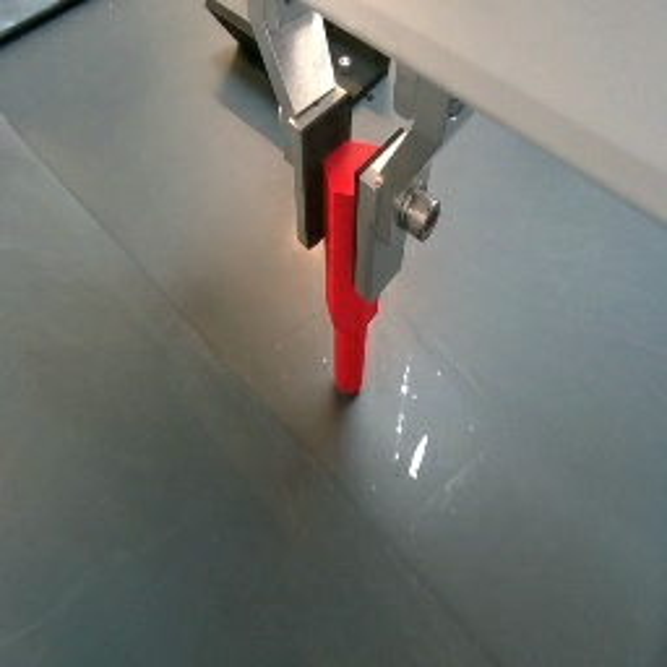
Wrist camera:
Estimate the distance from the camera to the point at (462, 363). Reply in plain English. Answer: It's about 8.7 inches away.
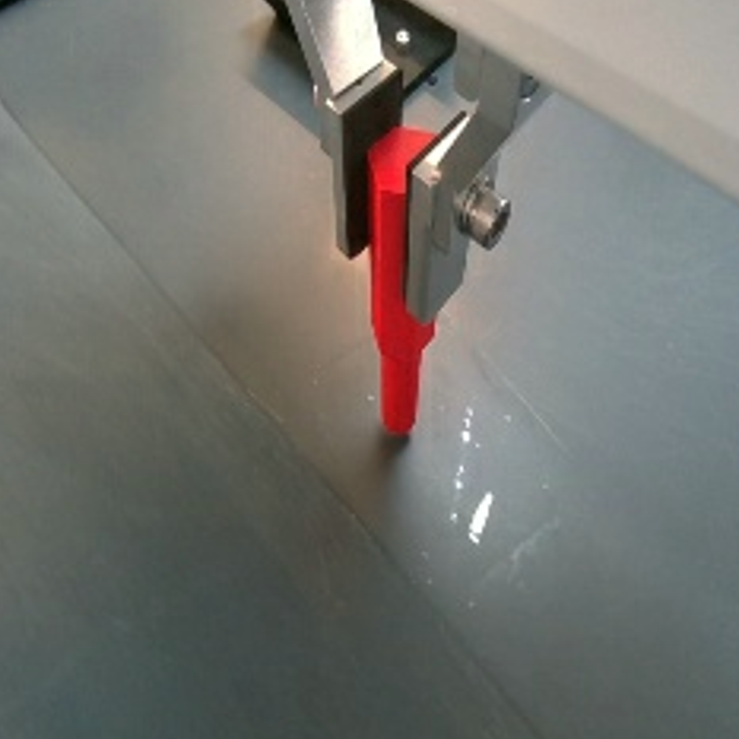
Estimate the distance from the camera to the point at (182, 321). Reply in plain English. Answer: It's about 8.9 inches away.
